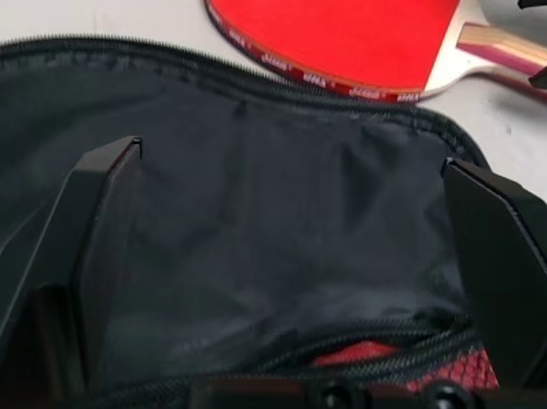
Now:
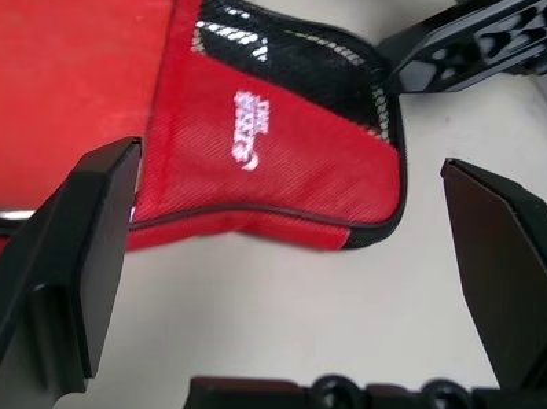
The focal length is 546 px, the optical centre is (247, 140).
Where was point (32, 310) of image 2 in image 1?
on the gripper
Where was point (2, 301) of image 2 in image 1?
on the gripper
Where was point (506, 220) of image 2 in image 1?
on the gripper
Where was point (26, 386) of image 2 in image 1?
on the gripper
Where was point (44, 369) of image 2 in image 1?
on the gripper
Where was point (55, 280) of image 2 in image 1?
on the gripper
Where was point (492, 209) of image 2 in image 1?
on the gripper
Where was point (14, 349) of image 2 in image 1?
on the gripper
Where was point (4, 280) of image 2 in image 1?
on the gripper
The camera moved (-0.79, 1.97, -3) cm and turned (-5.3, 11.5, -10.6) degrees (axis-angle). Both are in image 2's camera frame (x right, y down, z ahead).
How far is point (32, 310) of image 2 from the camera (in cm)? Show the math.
Match in image 1: it moves with the camera, so can't triangulate
Depth ≈ 7.5 cm
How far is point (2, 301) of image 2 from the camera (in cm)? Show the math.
Match in image 1: it moves with the camera, so can't triangulate
Depth ≈ 7.3 cm
